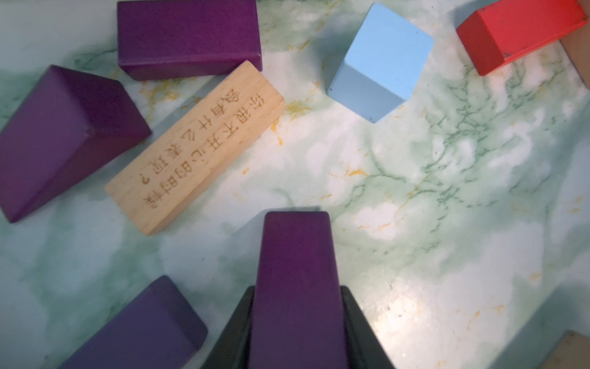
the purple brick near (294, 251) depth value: 3.7 inches
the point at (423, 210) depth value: 4.7 inches
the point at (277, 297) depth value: 3.2 inches
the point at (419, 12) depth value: 4.9 inches
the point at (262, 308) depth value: 3.1 inches
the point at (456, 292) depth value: 4.7 inches
